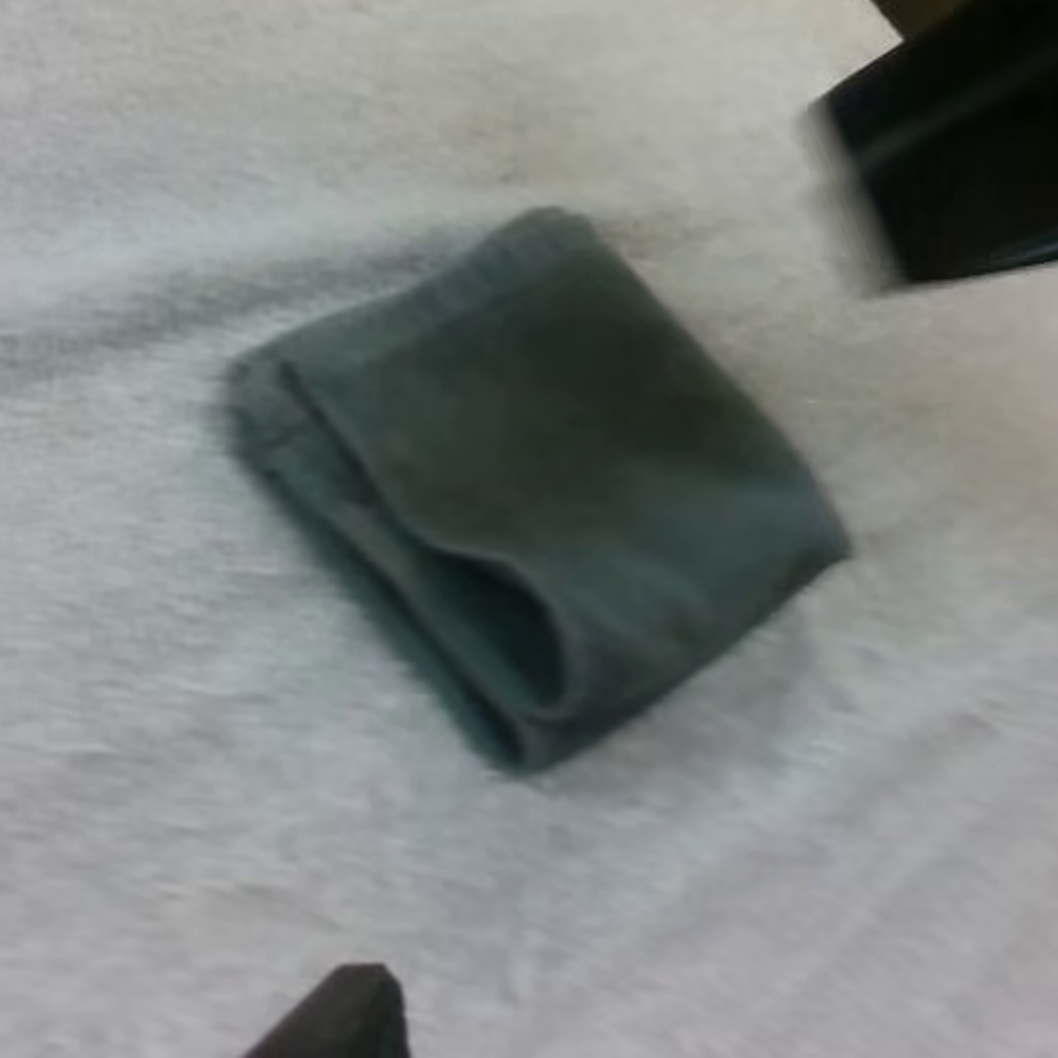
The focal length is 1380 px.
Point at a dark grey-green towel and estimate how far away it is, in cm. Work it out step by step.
Location: (574, 510)
Edge pixels: (397, 296), (695, 673)
Apparent span = √((695 - 397)² + (673 - 296)²) = 481 px
True span ≈ 14.6 cm
Depth = focal length × true span / apparent span = 1380 × 14.6 / 481 = 41.9 cm
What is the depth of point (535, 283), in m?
0.451
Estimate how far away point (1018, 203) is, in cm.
26.6
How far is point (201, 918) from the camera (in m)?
0.312
